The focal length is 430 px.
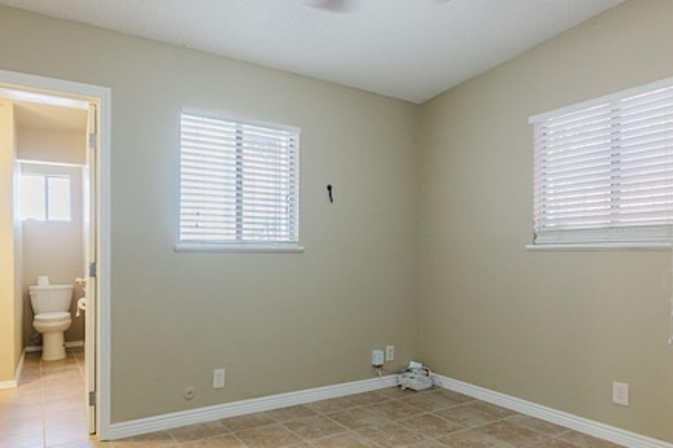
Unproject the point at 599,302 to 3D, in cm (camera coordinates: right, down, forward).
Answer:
(159, 49, 278)

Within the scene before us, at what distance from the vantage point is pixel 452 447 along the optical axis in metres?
2.54

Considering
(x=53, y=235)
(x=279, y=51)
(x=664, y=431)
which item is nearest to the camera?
(x=664, y=431)

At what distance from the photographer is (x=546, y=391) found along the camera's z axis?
3.01 metres

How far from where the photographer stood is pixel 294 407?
3.13 m

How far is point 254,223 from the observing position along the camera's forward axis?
314 cm

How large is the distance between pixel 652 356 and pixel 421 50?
233cm

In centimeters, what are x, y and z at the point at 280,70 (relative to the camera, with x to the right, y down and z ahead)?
(-43, -114, 329)

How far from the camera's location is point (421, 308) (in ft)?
13.0

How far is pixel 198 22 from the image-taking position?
8.53ft

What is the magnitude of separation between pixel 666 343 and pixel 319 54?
2.72 m

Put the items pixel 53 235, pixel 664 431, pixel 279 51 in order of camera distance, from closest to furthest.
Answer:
1. pixel 664 431
2. pixel 279 51
3. pixel 53 235

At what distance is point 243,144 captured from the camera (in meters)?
3.12

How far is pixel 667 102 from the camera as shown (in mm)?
2578

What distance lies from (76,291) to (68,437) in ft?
9.87

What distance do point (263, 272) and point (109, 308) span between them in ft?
3.50

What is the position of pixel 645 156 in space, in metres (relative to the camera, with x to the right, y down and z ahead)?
(1.73, -0.37, 2.65)

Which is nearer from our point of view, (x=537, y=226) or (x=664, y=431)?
(x=664, y=431)

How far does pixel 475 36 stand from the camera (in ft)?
9.78

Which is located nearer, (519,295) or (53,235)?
(519,295)

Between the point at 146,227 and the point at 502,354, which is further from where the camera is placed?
the point at 502,354

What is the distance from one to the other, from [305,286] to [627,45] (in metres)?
2.50

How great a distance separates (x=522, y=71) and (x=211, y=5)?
219 centimetres
